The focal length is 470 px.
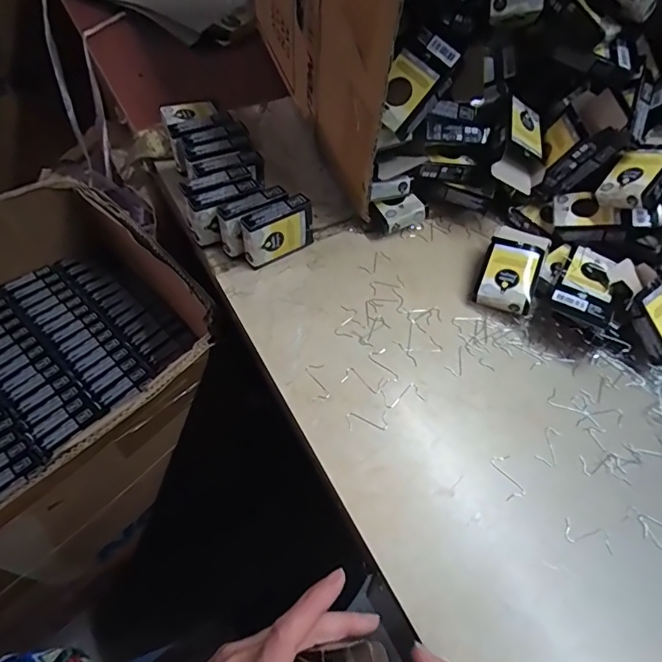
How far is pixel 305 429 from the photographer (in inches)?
15.76

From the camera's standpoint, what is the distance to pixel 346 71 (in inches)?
17.92

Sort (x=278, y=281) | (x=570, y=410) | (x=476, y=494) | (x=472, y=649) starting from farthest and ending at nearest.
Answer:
(x=278, y=281) → (x=570, y=410) → (x=476, y=494) → (x=472, y=649)

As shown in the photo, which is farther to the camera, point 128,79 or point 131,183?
point 128,79

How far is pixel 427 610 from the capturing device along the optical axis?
33.3 cm

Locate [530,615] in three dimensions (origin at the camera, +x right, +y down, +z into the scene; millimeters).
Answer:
(141, 200, 333)

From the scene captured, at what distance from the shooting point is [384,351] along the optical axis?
1.476 ft

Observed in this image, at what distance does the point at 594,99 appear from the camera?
479 millimetres

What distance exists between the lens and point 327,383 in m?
0.426

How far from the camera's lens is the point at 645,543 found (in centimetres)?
36.6

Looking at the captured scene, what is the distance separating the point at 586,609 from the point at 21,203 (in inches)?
29.37

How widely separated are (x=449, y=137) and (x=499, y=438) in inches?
12.11

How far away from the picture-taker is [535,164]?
506 mm

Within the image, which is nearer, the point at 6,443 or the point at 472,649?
the point at 472,649

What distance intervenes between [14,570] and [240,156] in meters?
0.478

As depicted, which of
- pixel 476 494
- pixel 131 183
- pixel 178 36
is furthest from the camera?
pixel 178 36

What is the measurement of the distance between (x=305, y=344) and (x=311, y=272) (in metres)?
0.090

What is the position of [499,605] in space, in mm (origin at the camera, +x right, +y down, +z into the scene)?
(119, 195, 335)

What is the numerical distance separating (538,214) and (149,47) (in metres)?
0.739

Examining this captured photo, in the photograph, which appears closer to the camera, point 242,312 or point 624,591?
point 624,591

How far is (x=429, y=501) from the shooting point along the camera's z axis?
0.370 metres

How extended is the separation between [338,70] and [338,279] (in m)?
0.209

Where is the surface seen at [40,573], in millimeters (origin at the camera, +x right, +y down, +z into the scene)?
(-316, 265, 516)
